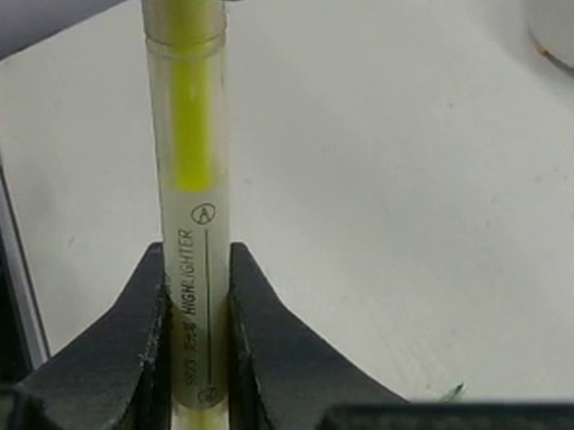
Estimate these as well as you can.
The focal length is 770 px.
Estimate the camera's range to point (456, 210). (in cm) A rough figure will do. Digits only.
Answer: 50
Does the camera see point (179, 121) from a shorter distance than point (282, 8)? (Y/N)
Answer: Y
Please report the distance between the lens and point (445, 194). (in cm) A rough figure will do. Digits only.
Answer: 51
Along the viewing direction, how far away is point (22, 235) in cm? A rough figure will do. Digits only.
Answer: 56
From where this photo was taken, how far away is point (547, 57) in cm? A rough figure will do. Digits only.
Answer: 56
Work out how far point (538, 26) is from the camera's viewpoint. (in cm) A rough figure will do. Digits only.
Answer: 53
